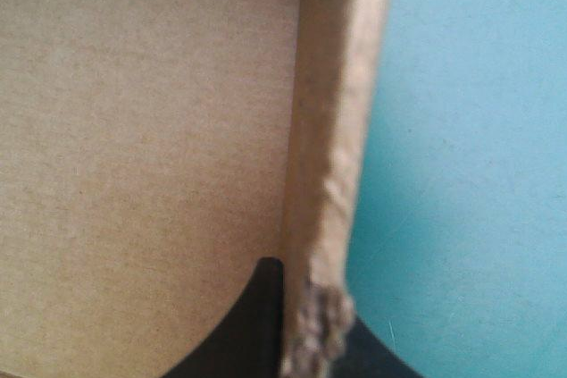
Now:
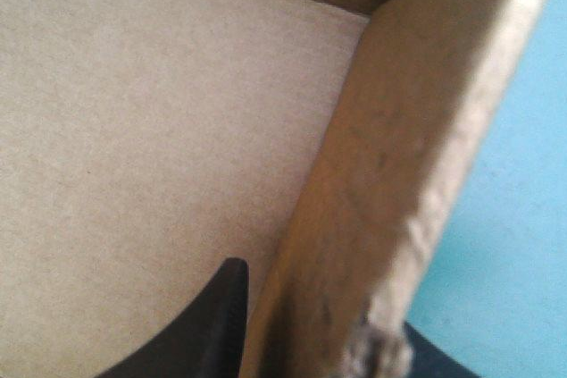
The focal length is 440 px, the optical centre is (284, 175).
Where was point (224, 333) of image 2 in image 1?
on the gripper
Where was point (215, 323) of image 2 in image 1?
on the gripper
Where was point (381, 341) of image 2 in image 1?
on the gripper
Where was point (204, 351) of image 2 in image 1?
on the gripper
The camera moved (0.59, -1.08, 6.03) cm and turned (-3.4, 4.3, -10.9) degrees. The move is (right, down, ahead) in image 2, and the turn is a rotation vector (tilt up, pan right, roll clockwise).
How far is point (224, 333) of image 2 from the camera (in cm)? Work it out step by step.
In image 1: it moves with the camera, so can't triangulate
Depth by eye: about 8.4 cm
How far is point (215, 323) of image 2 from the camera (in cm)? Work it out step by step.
In image 1: it moves with the camera, so can't triangulate
Depth by eye: about 8.5 cm
